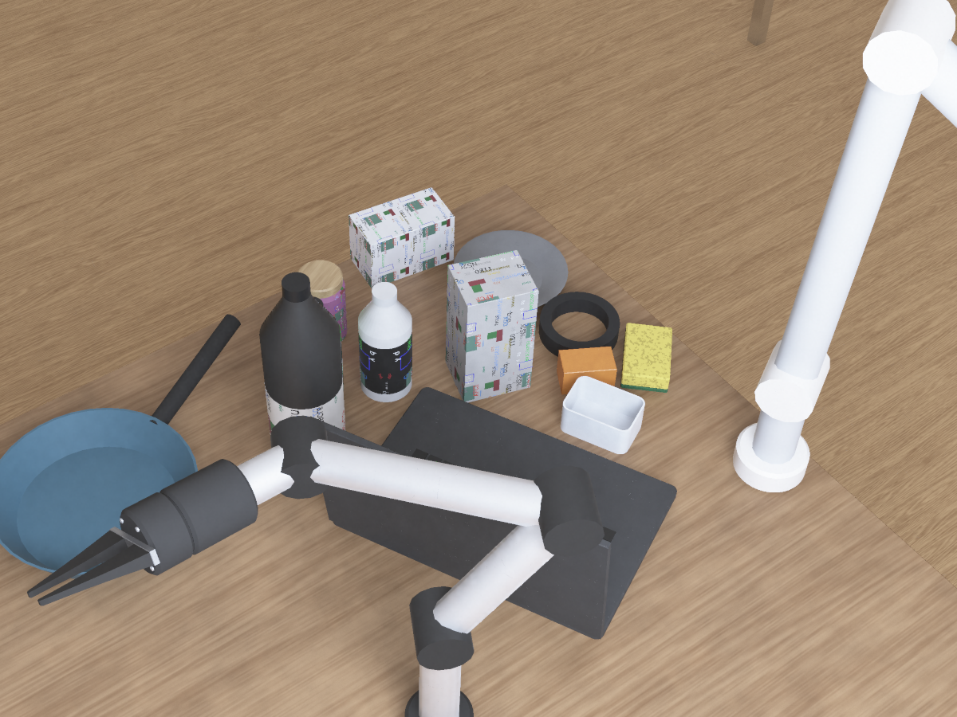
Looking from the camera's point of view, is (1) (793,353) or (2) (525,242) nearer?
(1) (793,353)

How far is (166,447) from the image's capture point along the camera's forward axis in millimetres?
1804

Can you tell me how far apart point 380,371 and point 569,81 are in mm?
1953

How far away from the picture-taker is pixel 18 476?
69.88 inches

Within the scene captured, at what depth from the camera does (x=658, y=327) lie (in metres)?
1.959

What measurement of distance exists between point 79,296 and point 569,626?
176.0 centimetres

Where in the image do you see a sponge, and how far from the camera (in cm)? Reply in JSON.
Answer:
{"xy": [647, 358], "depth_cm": 192.3}

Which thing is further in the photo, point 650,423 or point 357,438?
point 650,423

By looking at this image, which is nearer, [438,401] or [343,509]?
[343,509]

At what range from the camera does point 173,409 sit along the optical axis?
5.970 feet

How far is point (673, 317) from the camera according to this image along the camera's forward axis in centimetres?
312.8

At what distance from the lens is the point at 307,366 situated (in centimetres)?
163.0

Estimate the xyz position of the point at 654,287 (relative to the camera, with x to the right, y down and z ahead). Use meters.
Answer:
(0.370, -0.149, 3.185)

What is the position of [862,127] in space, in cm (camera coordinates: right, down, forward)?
(36.4, -21.9, 143.2)

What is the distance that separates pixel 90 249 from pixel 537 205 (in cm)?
97.1

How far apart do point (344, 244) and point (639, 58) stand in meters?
0.970

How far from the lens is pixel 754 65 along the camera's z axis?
3.716 meters

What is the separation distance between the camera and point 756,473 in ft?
5.901
